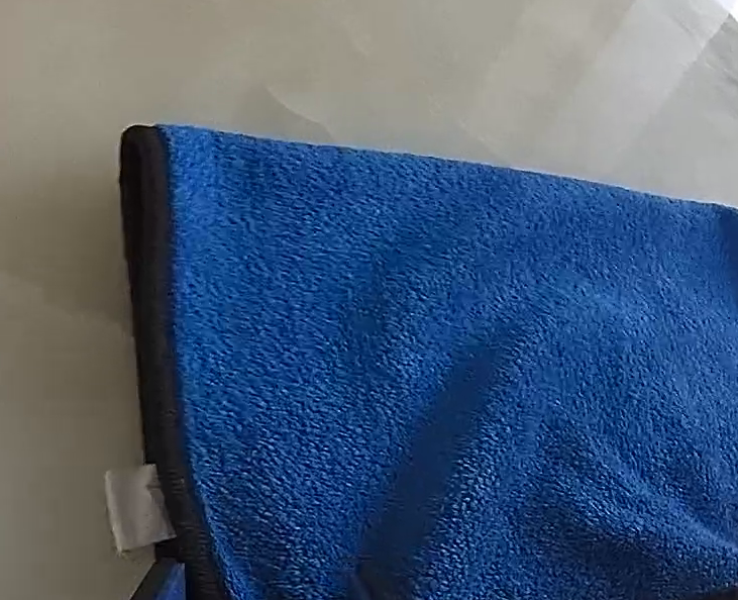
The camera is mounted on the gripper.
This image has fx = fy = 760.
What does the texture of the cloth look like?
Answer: The cloth has a soft, fuzzy texture with a short, plush pile.
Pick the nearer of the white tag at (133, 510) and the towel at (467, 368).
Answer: white tag
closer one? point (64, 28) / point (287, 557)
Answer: point (287, 557)
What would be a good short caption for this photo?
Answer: Folded blue towel with dark edging
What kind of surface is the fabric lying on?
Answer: It is lying on a smooth, pale grey-beige surface that is slightly shiny.
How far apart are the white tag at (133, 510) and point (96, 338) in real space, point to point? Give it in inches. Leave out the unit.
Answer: 1.9
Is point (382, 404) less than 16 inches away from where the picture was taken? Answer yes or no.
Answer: yes
